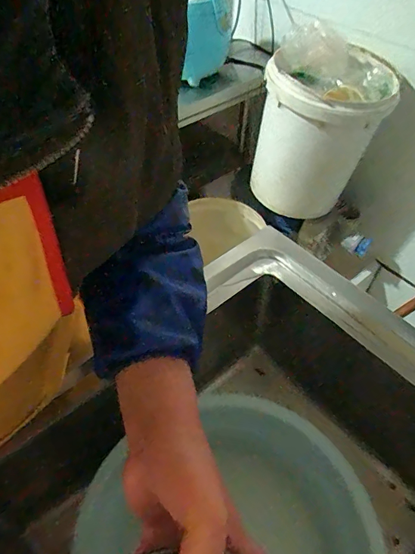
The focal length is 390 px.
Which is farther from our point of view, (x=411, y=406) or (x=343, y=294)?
(x=343, y=294)

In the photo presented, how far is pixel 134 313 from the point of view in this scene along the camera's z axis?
315 mm

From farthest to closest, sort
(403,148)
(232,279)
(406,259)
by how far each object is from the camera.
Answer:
(406,259)
(403,148)
(232,279)

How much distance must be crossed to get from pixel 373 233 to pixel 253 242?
0.47 metres

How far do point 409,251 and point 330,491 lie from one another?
90.9 cm

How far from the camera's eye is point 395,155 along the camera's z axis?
1118 millimetres

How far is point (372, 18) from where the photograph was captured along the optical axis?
105.6 centimetres

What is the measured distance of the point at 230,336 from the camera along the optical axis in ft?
2.14

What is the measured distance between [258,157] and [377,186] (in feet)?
1.52

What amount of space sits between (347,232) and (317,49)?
47.0 cm

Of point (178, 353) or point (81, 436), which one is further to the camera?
point (81, 436)

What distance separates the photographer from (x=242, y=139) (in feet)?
4.30

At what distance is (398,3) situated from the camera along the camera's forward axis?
0.97 m

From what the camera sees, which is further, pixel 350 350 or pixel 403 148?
pixel 403 148

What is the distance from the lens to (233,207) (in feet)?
3.81

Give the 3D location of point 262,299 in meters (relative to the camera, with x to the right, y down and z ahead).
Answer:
(0.089, 0.036, 0.634)

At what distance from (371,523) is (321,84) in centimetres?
83.4

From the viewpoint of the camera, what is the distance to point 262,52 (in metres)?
1.16

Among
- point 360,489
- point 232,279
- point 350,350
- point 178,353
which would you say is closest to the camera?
point 178,353

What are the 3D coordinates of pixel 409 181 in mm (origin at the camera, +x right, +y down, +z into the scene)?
(574, -272, 1117)

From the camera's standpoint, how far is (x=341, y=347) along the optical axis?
0.57m

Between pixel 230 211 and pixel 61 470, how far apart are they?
0.84 meters

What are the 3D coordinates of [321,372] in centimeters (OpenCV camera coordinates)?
(16.9, 14.3, 58.6)
